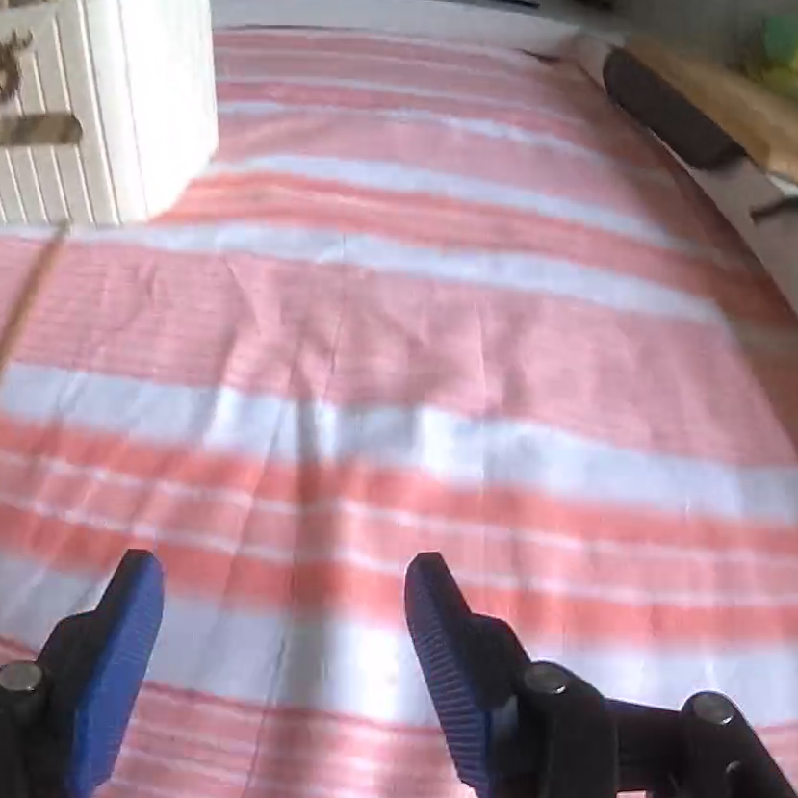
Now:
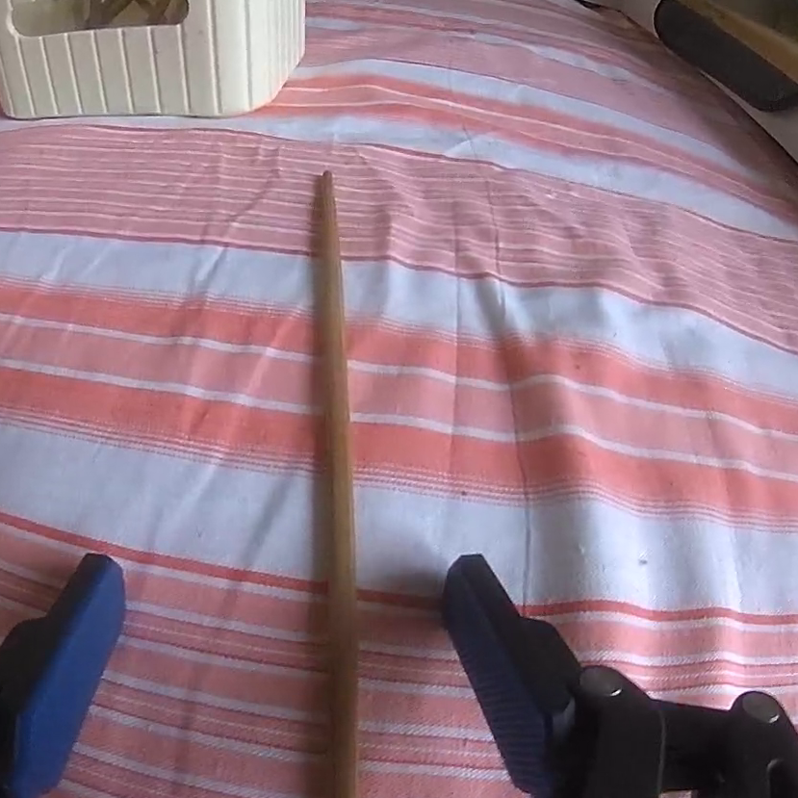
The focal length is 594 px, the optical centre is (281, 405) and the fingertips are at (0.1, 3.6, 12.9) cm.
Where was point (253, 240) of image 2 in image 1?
[113, 364]
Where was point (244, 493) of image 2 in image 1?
[60, 595]
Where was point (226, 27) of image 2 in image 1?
[116, 149]
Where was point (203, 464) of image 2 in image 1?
[35, 569]
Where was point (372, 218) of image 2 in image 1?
[221, 340]
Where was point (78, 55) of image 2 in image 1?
out of view
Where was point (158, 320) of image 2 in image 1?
[24, 441]
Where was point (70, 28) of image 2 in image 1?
out of view
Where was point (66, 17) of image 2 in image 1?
out of view
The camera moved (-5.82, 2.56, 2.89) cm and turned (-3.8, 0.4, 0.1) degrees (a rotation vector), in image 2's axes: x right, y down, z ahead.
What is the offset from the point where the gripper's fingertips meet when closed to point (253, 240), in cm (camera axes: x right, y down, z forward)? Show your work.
Match in image 1: (113, 364)
Lens distortion: small
Corrected for the turn = (113, 364) rotated by (3.8, -0.4, -0.1) degrees = (107, 324)
Parallax in x = 107 - 253 = -146 px
Pixels from centre = 107 - 281 = -174 px
Depth = (focal length * move right - pixels from centre * move ahead) / parallax = (594 * (-5.82) - (-174) * 2.89) / (-146) = (-3457.08 - (-502.86)) / (-146) = -2954.22 / (-146) = 20.2 cm
Right of the camera ≈ -1.0 cm
Down from the camera ≈ -5.8 cm
From the fingertips = (right, down, depth) - fingertips = (-1.0, -5.8, 20.2) - (0.1, 3.6, 12.9) = (-1.1, -9.4, 7.3) cm
Is that point where the fingertips would close? no
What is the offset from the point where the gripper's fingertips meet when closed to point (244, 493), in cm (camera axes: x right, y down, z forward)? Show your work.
Match in image 1: (60, 595)
Lens distortion: too large to triangulate
Depth ≈ 13.6 cm
Right of the camera = (x - centre x) * depth / focal length = (244 - 281) * 13.6 / 594 = -0.8 cm
Down from the camera = (y - centre y) * depth / focal length = (493 - 405) * 13.6 / 594 = 2.0 cm
From the fingertips = (right, down, depth) - fingertips = (-0.8, 2.0, 13.6) - (0.1, 3.6, 12.9) = (-0.9, -1.6, 0.7) cm
Is that point where the fingertips would close? maybe
